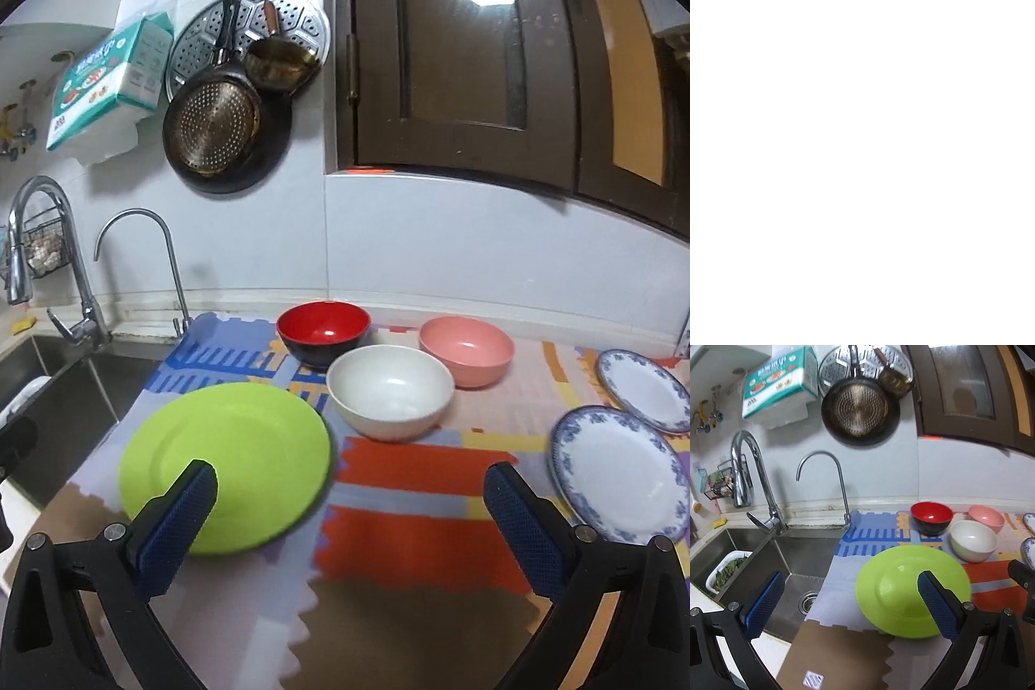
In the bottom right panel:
- Seen from the camera, which is farther off, the spot at pixel (712, 508) or the spot at pixel (835, 389)?
= spot at pixel (712, 508)
- Determine whether the steel sink at (805, 554) is located at a distance greater than 100 cm from the camera. Reply YES or NO.
= NO
- Work out how far the patterned mat at (879, 528) is from the camera's viewpoint. Use centimetres. Leave out the unit.
= 47.0
